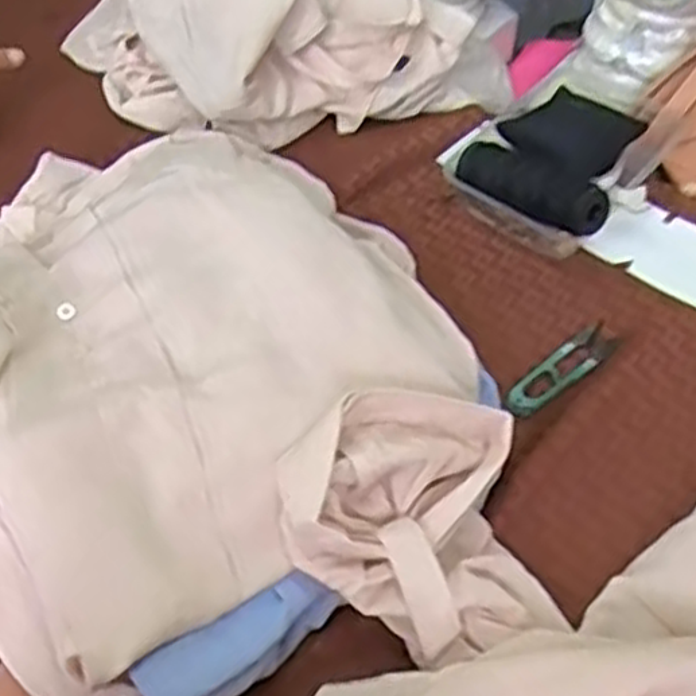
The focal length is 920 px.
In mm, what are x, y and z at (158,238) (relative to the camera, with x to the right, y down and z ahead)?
(-115, -66, 553)

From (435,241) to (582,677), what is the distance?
1.097 feet

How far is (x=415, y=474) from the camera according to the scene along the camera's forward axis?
0.485m

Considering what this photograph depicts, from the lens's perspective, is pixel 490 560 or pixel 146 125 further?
pixel 146 125

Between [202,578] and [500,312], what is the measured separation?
0.289 metres

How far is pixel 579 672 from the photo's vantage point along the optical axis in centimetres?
43.6

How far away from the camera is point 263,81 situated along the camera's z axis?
2.238ft

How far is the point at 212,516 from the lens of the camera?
0.458 m

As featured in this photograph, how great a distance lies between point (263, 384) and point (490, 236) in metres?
0.266

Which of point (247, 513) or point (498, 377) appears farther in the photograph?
point (498, 377)

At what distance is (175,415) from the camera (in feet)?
1.565

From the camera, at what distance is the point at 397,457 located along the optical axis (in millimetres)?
464

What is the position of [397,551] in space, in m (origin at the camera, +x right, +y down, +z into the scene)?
(0.025, 0.101, 0.464)

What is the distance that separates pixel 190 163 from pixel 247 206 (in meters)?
0.063

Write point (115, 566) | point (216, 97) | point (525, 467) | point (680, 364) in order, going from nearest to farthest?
point (115, 566) → point (525, 467) → point (680, 364) → point (216, 97)

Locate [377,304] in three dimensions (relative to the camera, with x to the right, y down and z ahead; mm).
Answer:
(17, -25, 532)

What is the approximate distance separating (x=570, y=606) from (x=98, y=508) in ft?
0.838

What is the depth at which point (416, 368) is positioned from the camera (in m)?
0.527

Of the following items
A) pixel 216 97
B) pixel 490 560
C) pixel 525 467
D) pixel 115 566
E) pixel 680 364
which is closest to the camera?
pixel 115 566

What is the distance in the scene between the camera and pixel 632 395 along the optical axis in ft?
1.940

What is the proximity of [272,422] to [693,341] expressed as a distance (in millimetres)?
306

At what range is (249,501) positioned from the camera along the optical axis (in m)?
0.466

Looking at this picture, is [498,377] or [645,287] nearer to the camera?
[498,377]
